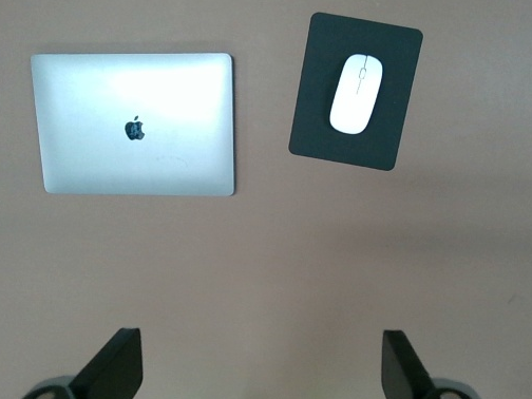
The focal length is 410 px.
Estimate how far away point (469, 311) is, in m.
0.67
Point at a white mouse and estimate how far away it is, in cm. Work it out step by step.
Pixel: (360, 80)
Edge pixels: (345, 133), (367, 55)
Apparent size = √((367 − 345)² + (133 − 55)²) = 81 px
Real size ≈ 11.3 cm
Depth = focal length × real size ÷ apparent size = 410 × 11.3 ÷ 81 = 57.2 cm
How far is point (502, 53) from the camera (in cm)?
59.1
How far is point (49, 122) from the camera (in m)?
0.62
